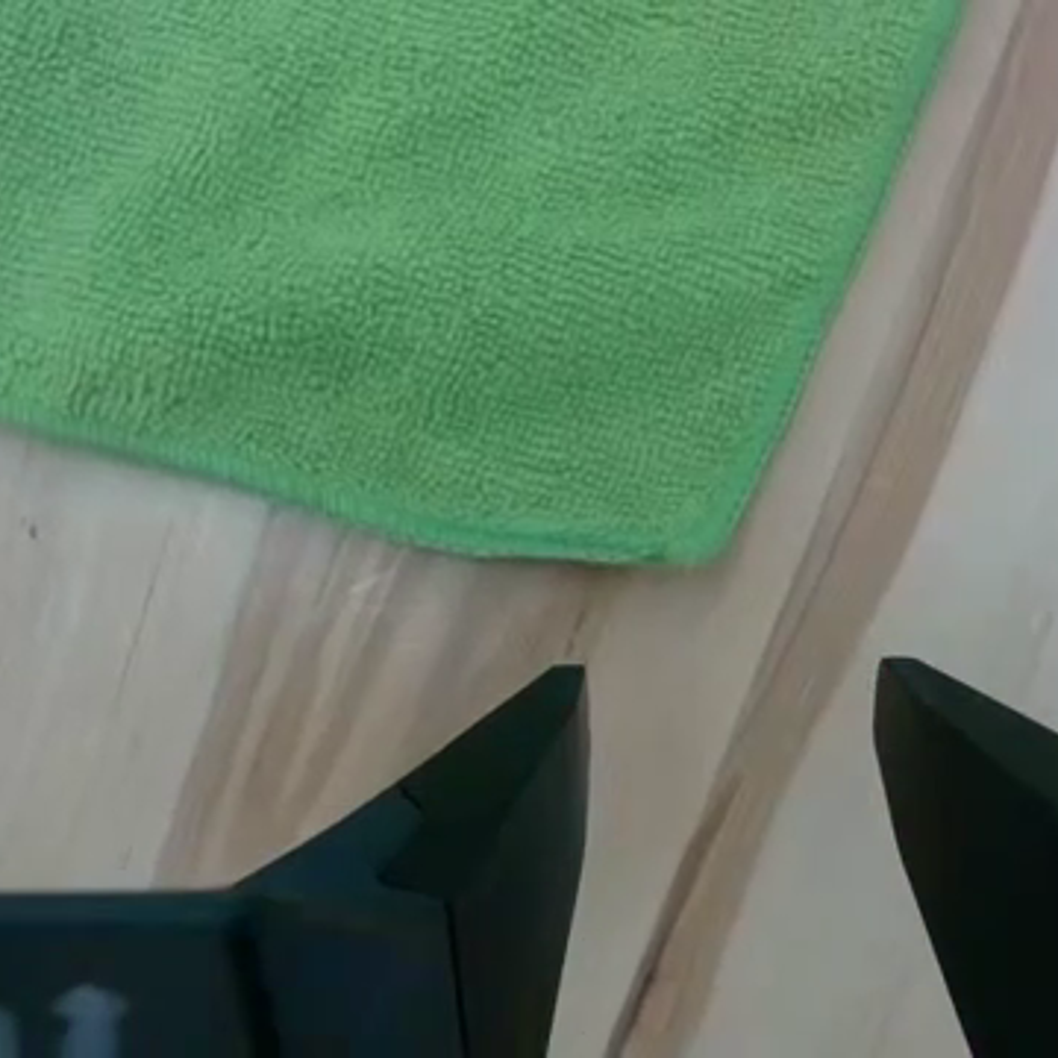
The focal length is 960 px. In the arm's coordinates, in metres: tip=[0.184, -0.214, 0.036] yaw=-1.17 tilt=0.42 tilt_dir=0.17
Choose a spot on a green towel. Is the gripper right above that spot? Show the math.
Green towel: at (392, 260)
Going straight down, the gripper lands at: (674, 672)
Offset right in the image ≈ -0.046 m
Offset up in the image ≈ 0.067 m
Image right, in the arm's axes = (cos(yaw), sin(yaw)) = (cos(-1.17), sin(-1.17)) = (0.390, -0.921)
Image up, in the arm's axes = (-sin(yaw), cos(yaw)) = (0.921, 0.390)
Move = offset right × image right + offset up × image up = -0.046 × (0.390, -0.921) + 0.067 × (0.921, 0.390) = (0.044, 0.068) m
New position = tip + move = (0.184, -0.214) + (0.044, 0.068) = (0.228, -0.146) m
Length of the move = √(0.044² + 0.068²) = 0.081 m
Lined up (within 0.02 m)? 0.081 ≥ 0.02, so no
